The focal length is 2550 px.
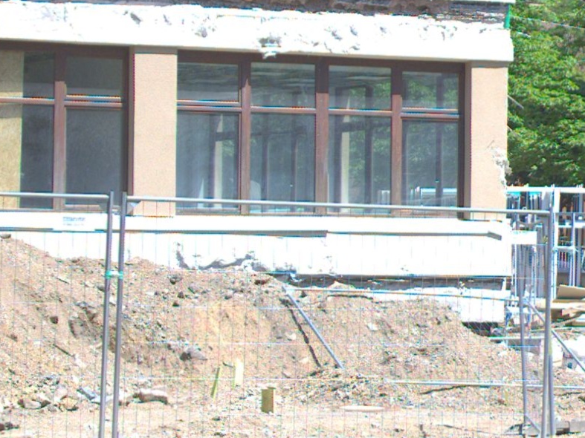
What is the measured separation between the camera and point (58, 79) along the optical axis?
145 ft

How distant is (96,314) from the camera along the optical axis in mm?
27644

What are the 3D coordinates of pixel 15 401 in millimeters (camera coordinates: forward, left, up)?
(23235, 2509, -1641)

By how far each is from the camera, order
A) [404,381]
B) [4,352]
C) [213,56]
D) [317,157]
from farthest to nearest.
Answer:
[317,157] > [213,56] > [404,381] > [4,352]

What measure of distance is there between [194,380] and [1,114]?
37.7 ft

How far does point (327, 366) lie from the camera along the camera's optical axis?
28.0 metres

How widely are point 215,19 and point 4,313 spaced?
14611mm

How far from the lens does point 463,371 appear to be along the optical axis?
28442 mm

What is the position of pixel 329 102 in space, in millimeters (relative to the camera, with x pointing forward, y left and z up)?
(40333, -583, 1841)

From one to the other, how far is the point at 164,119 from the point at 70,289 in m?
11.8

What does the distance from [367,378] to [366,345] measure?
1788 mm

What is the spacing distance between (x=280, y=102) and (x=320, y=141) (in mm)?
8439

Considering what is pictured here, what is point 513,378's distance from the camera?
28.6m

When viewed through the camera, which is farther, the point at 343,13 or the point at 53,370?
the point at 343,13

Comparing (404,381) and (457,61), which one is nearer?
(404,381)

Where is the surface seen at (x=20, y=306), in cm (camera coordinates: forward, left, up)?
(2631, 279, -89)

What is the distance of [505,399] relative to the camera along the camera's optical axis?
26.2 meters

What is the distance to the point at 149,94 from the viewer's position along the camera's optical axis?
39.2 metres

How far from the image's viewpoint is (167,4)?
39.1 metres

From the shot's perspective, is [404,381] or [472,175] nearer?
[404,381]

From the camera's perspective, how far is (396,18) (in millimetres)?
40658

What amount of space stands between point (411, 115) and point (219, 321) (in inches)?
529

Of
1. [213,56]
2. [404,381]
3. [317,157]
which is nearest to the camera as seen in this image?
[404,381]
